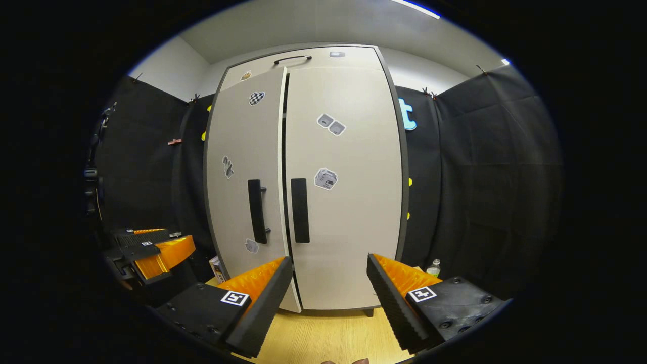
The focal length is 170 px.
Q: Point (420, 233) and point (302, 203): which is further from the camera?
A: Point (420, 233).
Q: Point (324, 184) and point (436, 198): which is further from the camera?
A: Point (436, 198).
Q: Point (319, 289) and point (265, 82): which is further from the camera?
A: Point (319, 289).
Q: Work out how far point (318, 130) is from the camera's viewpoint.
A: 32.6 centimeters.
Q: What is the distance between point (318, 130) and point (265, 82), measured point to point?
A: 21.1 centimeters.
